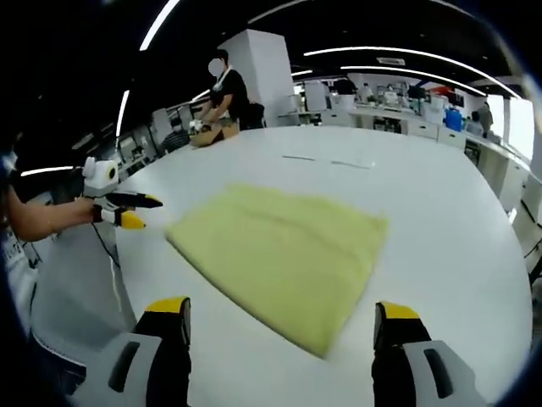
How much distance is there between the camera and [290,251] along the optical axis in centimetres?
24.5

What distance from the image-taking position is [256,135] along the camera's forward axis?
107.3 cm

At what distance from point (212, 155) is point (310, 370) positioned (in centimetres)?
93.1

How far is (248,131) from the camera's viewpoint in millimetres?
1345

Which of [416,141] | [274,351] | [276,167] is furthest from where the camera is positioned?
[416,141]

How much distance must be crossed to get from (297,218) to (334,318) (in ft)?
0.57

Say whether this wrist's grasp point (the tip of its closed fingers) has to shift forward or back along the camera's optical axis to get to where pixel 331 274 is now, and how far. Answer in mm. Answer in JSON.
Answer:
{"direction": "forward", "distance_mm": 75}

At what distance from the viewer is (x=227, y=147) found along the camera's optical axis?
92.3 centimetres

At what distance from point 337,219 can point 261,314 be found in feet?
0.59

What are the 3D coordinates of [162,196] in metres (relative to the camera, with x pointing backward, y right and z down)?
(-0.524, -0.410, -0.079)

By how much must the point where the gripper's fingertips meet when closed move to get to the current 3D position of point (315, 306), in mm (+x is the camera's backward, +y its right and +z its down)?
(-46, 26, 38)

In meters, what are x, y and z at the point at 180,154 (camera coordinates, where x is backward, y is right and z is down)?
(-1.183, -0.774, -0.502)

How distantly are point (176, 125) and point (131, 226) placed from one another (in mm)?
2831

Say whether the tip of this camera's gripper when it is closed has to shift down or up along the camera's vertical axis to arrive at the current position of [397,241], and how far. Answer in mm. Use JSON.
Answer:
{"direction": "up", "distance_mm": 23}

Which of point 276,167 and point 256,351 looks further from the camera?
point 276,167

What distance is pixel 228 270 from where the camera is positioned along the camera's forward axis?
9.17 inches

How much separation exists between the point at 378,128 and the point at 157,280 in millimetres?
5093

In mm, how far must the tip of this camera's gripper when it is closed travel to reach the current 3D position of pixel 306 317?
61

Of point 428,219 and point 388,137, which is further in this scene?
point 388,137

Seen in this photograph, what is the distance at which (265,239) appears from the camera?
0.27 m

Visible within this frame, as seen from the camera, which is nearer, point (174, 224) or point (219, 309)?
point (219, 309)

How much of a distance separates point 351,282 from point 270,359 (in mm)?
122

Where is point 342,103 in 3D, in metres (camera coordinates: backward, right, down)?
(-1.911, 0.826, -1.534)

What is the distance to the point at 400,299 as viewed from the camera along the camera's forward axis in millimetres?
153

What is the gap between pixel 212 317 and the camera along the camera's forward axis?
0.18m

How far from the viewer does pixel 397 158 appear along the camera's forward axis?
0.46 m

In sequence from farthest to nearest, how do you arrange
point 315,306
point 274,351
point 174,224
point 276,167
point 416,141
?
point 416,141 → point 276,167 → point 174,224 → point 315,306 → point 274,351
